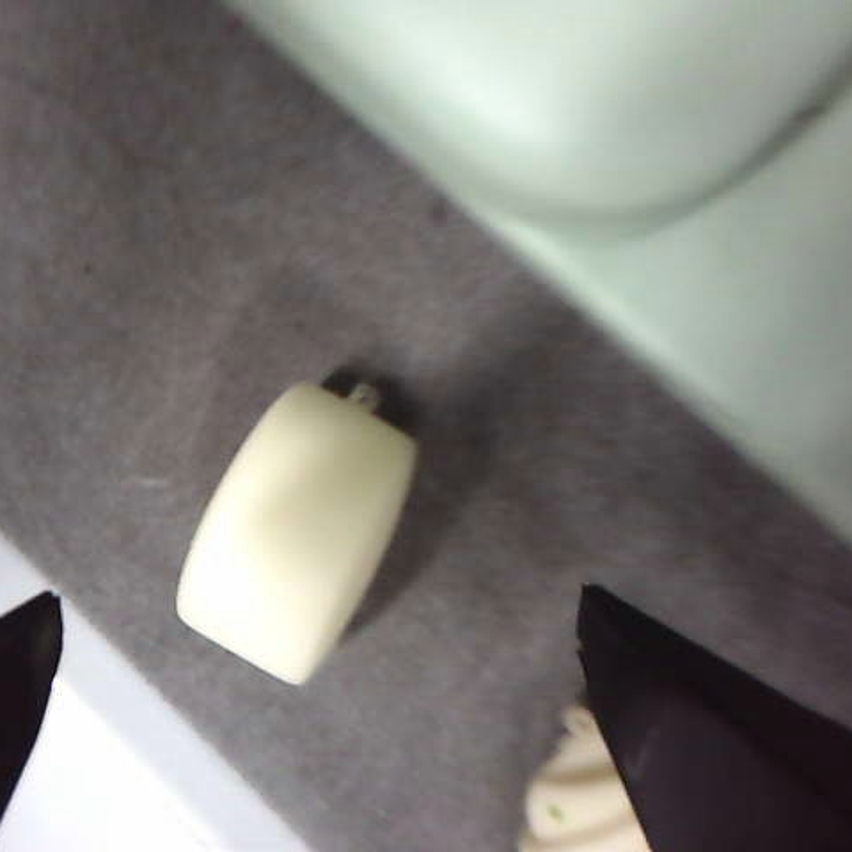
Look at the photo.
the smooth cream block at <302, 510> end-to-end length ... 60 mm.
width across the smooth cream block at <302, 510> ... 36 mm.
